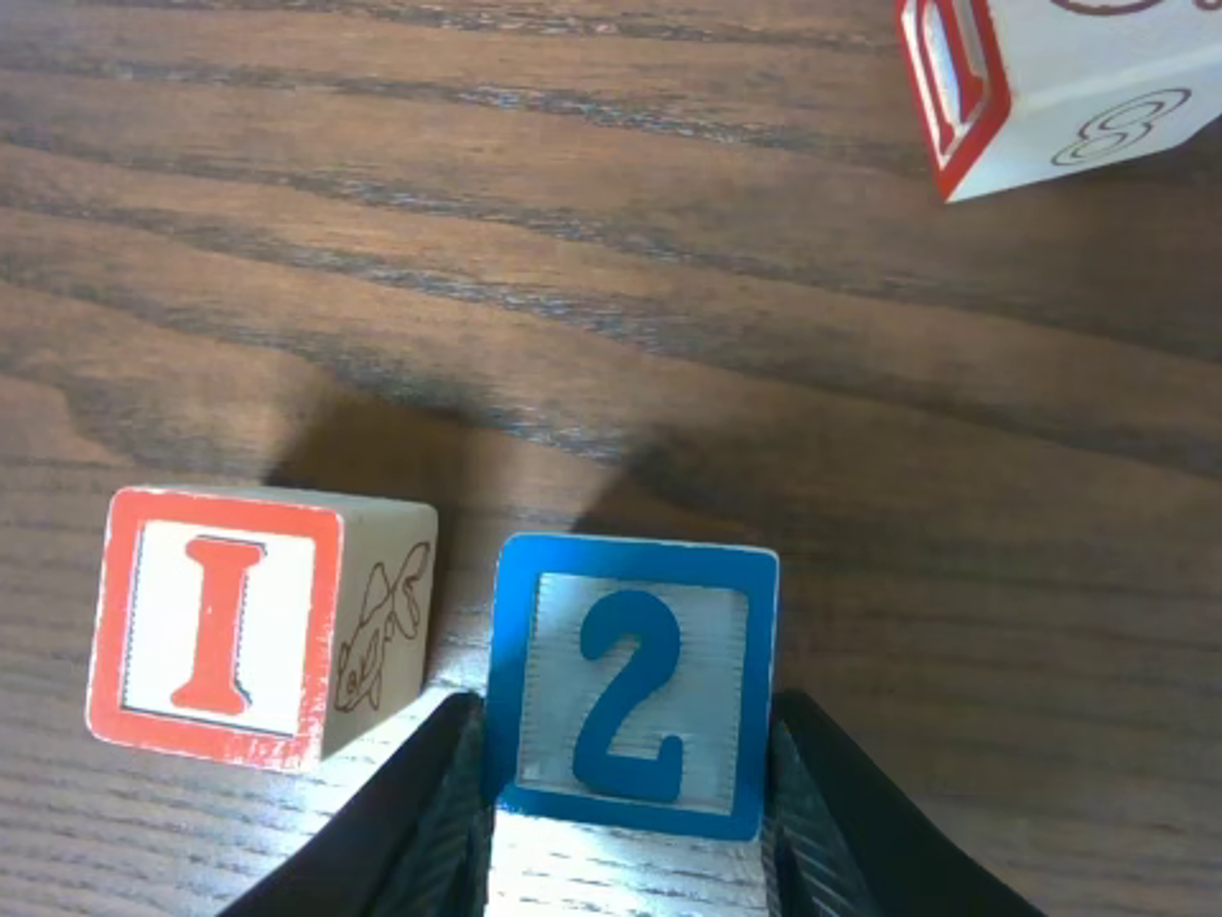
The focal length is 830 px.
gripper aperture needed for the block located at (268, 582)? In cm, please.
4.0 cm
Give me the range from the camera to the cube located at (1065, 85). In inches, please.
3.3 in
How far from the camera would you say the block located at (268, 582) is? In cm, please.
9.3 cm
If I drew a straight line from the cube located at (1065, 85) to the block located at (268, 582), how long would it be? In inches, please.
3.9 in
